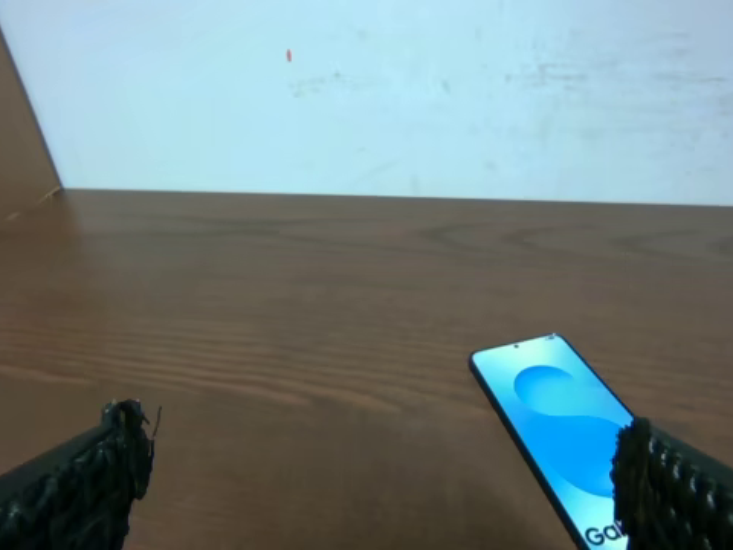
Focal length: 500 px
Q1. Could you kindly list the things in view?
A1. A phone, a wooden surface, walls and two black gripper fingers.

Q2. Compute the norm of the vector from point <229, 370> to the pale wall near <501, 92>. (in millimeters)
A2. 403 millimetres

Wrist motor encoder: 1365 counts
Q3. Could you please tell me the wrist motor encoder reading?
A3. 1365 counts

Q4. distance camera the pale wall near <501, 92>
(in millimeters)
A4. 535 millimetres

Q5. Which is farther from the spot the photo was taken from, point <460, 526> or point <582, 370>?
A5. point <582, 370>

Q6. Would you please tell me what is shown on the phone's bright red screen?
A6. The screen is actually blue, not red, and it shows rounded shapes and some partly hidden lettering.

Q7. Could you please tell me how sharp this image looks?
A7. The image looks somewhat soft and slightly blurry.

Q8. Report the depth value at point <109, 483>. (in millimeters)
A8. 88 millimetres

